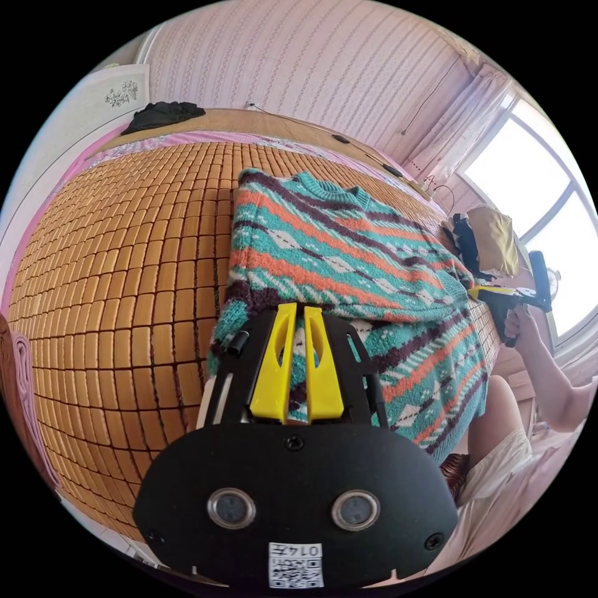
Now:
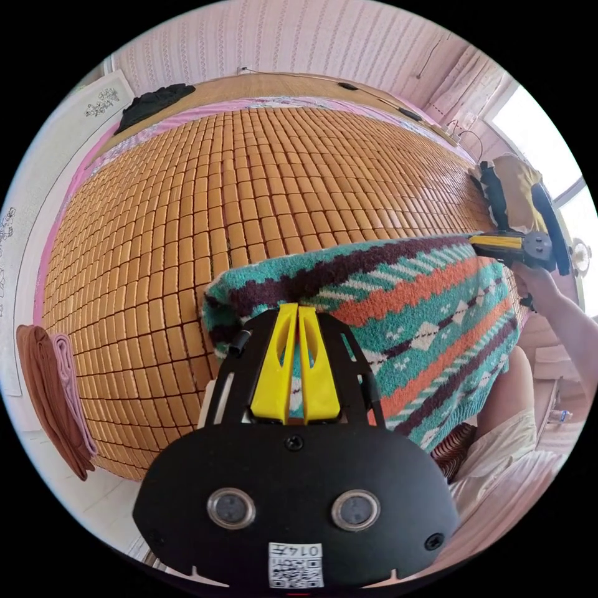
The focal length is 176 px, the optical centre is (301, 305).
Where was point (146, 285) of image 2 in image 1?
[131, 306]
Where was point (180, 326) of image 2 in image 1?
[172, 365]
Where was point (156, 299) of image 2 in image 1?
[142, 327]
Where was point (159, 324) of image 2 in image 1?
[144, 358]
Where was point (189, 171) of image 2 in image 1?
[196, 191]
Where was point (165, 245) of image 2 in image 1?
[160, 263]
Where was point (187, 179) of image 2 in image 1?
[194, 198]
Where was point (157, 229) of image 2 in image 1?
[152, 244]
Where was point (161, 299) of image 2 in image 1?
[149, 327]
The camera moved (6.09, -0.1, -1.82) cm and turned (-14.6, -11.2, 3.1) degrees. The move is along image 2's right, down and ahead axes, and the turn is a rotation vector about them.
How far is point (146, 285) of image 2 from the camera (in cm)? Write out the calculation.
In image 1: (131, 306)
Lens distortion: too large to triangulate
Depth by eye ≈ 20.1 cm
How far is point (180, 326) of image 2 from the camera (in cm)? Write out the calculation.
In image 1: (172, 365)
Lens distortion: too large to triangulate
Depth by eye ≈ 19.9 cm
